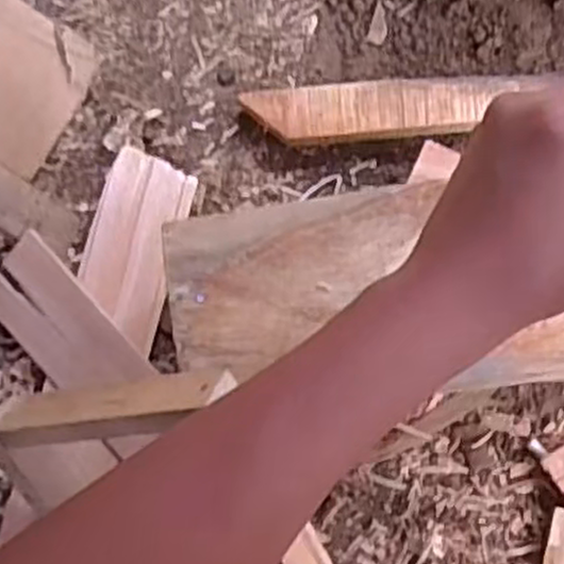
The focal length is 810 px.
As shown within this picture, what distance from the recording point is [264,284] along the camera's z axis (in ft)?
1.44

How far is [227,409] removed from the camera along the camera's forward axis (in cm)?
30.1

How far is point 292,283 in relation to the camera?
1.438 feet

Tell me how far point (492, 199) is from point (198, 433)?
139mm

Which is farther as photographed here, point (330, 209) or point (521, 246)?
point (330, 209)

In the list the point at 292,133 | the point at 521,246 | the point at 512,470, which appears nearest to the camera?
the point at 521,246

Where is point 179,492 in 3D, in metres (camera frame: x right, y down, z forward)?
(-0.034, 0.072, 0.279)

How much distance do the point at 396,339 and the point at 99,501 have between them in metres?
0.12

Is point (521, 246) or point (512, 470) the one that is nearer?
point (521, 246)

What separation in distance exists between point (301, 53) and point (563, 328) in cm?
29.4

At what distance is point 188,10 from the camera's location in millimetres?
626

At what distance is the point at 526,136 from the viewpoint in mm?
301

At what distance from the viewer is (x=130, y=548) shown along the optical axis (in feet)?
0.89

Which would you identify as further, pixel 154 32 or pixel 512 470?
pixel 154 32

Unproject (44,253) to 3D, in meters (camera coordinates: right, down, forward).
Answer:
(-0.145, -0.015, 0.546)

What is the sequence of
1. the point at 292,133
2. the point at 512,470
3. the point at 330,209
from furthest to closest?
the point at 292,133 > the point at 512,470 > the point at 330,209

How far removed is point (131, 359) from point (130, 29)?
0.816 ft

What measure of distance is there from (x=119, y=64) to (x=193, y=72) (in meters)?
0.05

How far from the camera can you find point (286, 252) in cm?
44.4

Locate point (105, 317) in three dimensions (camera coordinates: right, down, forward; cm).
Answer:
(-10.8, 2.5, 54.0)

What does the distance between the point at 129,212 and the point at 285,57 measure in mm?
157

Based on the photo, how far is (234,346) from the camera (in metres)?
0.43

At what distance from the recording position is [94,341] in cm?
53.4
